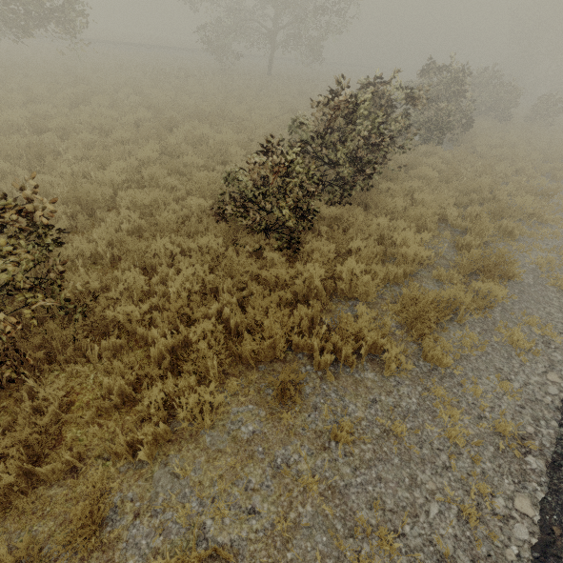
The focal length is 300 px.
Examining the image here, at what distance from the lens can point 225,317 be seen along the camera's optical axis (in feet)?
15.8

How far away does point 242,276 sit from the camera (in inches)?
213

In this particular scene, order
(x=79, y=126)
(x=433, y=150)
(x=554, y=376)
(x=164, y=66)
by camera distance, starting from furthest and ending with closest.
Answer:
(x=164, y=66)
(x=433, y=150)
(x=79, y=126)
(x=554, y=376)

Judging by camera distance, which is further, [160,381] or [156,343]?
[156,343]

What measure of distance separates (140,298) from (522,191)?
510 inches

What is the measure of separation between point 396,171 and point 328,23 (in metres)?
20.6

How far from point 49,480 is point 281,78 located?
31.7 m

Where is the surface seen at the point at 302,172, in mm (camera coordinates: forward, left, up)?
(5667, -383, 1995)

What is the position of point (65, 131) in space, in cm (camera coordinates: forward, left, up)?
(1019, 723, 499)

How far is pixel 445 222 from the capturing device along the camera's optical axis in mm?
8968

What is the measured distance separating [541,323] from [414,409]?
3.68 metres

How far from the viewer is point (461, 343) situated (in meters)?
5.08

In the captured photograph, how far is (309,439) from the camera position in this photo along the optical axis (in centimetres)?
352

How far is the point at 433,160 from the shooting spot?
1242cm

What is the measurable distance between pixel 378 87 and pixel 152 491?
10998 mm

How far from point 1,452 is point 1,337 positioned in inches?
45.2

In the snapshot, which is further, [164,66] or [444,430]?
[164,66]

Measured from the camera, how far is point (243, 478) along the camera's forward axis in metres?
3.12

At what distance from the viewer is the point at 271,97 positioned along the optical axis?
2029cm

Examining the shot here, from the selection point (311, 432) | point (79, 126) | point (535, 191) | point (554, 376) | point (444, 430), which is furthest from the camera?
point (535, 191)

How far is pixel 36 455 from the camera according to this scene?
10.4ft

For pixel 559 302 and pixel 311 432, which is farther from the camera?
pixel 559 302
